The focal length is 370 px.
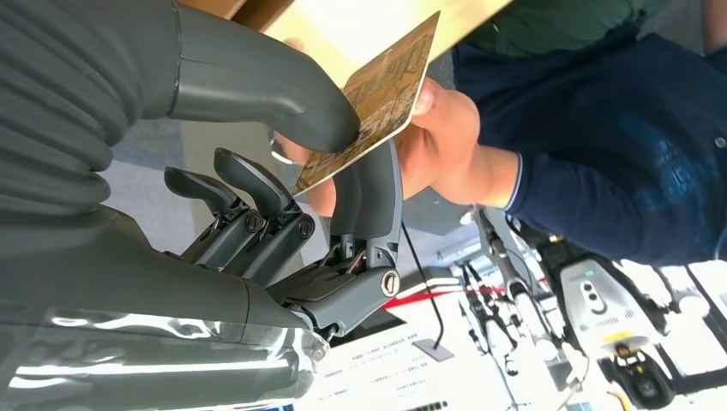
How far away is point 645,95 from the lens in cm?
56.5

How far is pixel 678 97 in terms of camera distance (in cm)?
54.7

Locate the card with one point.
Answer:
(376, 103)

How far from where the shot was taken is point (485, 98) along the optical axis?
2.446ft

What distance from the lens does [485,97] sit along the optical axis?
0.746m

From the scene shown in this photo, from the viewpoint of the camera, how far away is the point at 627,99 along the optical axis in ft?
1.884

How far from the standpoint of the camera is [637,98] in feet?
1.862
